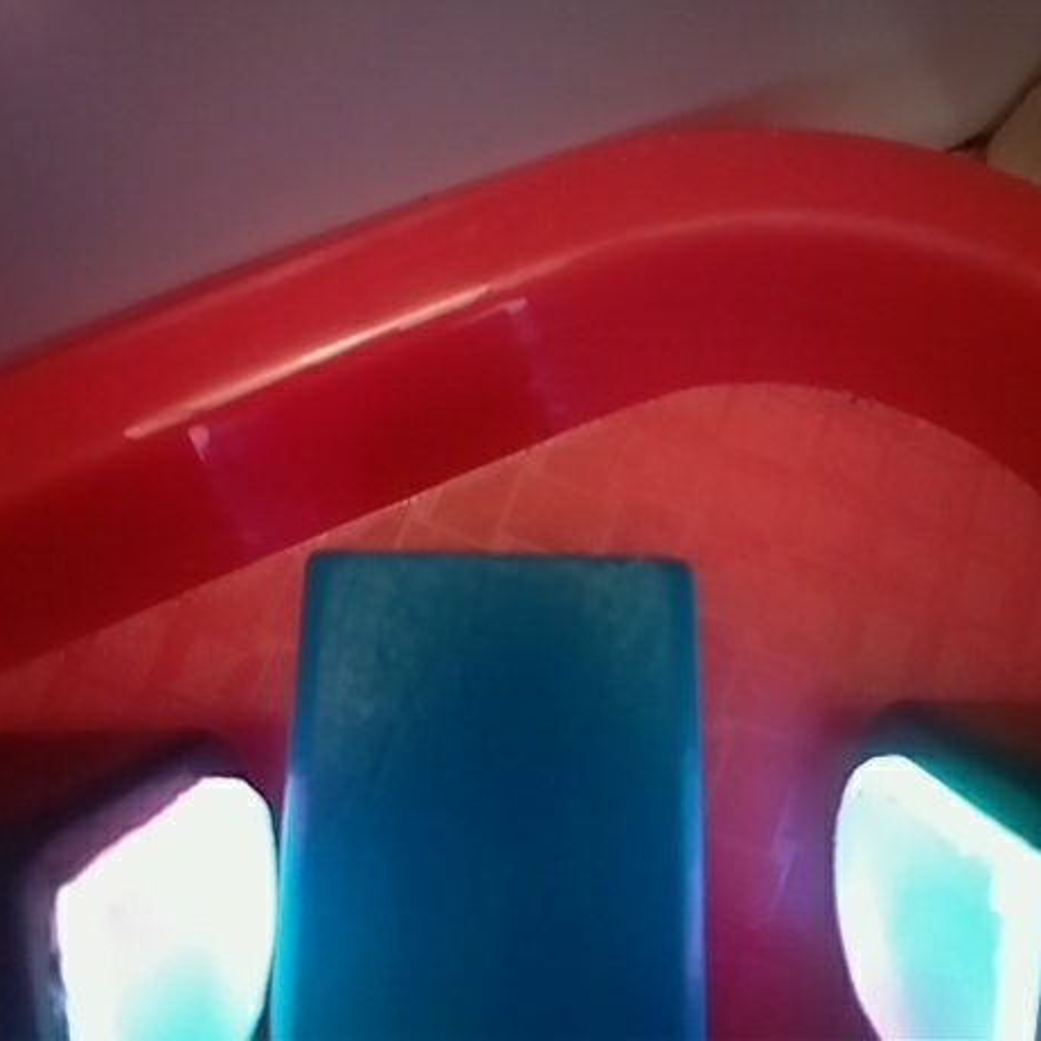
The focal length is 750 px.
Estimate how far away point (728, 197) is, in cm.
6.2
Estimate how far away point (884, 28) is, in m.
0.062
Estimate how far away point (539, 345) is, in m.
0.064
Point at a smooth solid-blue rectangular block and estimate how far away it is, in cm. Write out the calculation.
Location: (492, 877)
Edges: (287, 797), (699, 797)
Apparent size = 699 - 287 = 412 px
Physical size ~ 3.1 cm
Depth = focal length * physical size / apparent size = 750 * 3.1 / 412 = 5.6 cm
